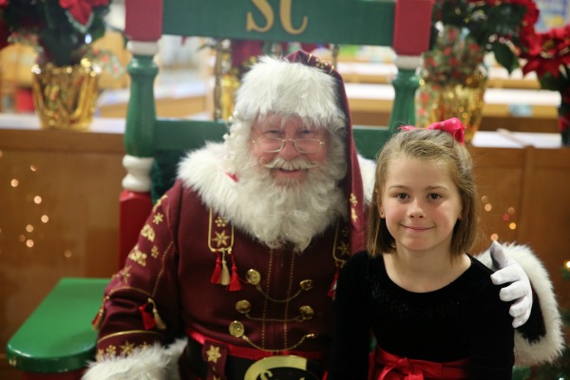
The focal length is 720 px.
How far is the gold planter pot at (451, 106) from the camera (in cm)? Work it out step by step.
Edge pixels: (470, 74), (470, 142)
Actual span ≈ 20.8 cm
Span in the image = 142 - 74 = 68 px
Depth = focal length · actual span / span in the image = 720 · 20.8 / 68 = 220.2 cm
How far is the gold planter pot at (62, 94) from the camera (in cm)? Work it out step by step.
Edge pixels: (84, 58), (84, 130)
Actual span ≈ 21.5 cm
Span in the image = 130 - 58 = 72 px
Depth = focal length · actual span / span in the image = 720 · 21.5 / 72 = 215.0 cm
